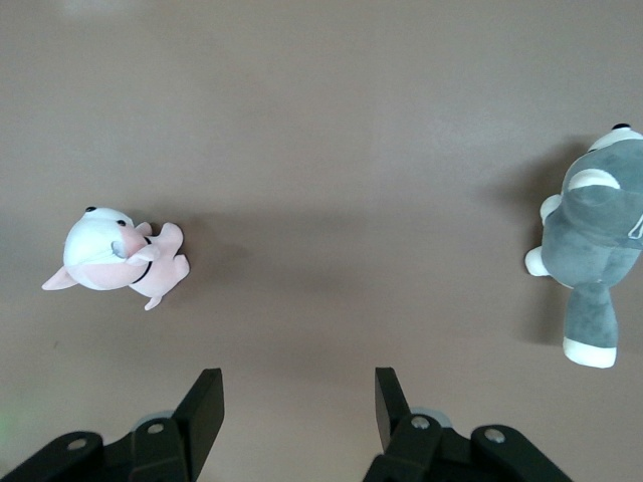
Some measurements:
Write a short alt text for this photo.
Two plush toys lie on a plain surface in front of a black gripper.
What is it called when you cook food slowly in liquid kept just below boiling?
Simmering
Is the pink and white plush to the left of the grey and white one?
Yes, the pink and white plush is on the left.
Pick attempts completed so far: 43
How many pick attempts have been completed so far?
43 pick attempts
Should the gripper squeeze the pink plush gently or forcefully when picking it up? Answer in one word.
Gently
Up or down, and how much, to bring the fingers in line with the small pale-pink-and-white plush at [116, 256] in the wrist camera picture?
up: 0.3 centimetres
